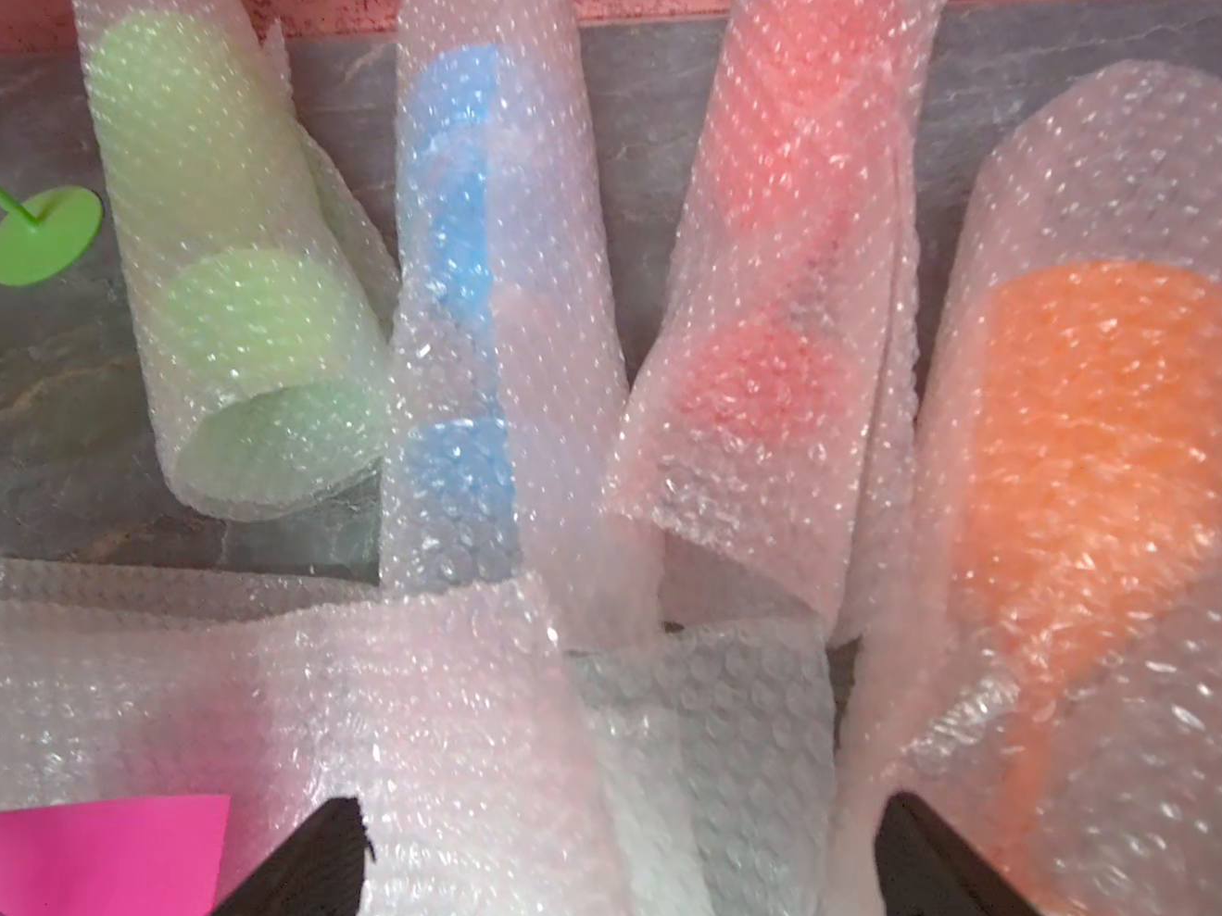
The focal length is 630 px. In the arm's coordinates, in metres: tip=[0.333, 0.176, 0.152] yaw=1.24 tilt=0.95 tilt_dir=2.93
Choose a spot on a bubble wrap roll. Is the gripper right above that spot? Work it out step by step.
Bubble wrap roll: at (753, 466)
Going straight down, the gripper lands at: (658, 838)
Offset right in the image ≈ 0.031 m
Offset up in the image ≈ 0.086 m
Image right, in the arm's axes = (cos(yaw), sin(yaw)) = (cos(1.24), sin(1.24)) = (0.325, 0.946)
Image up, in the arm's axes = (-sin(yaw), cos(yaw)) = (-0.946, 0.325)
Move = offset right × image right + offset up × image up = 0.031 × (0.325, 0.946) + 0.086 × (-0.946, 0.325) = (-0.071, 0.057) m
New position = tip + move = (0.333, 0.176) + (-0.071, 0.057) = (0.262, 0.233) m
Length of the move = √((-0.071)² + 0.057²) = 0.091 m
Lined up (within 0.02 m)? 0.091 ≥ 0.02, so no
